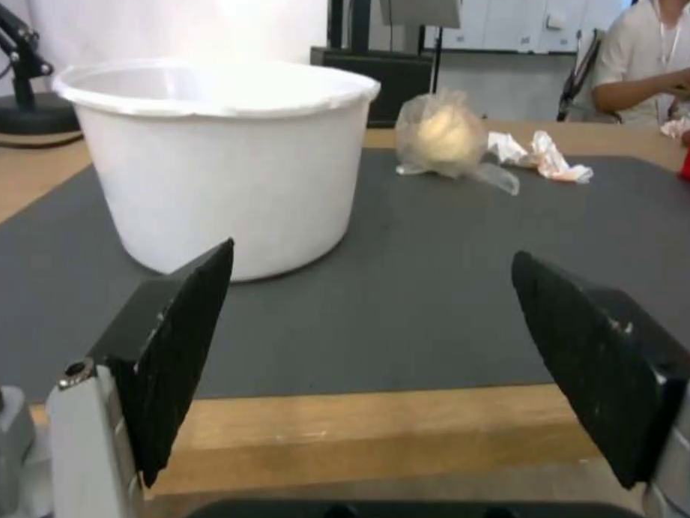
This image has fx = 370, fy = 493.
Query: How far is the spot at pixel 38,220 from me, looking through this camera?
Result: 29.3 centimetres
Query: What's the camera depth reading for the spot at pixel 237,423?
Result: 16.7 centimetres
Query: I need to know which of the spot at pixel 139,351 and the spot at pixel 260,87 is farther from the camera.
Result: The spot at pixel 260,87
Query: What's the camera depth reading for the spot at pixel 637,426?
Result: 7.6 centimetres
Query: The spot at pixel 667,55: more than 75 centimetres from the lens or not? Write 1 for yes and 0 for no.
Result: 1
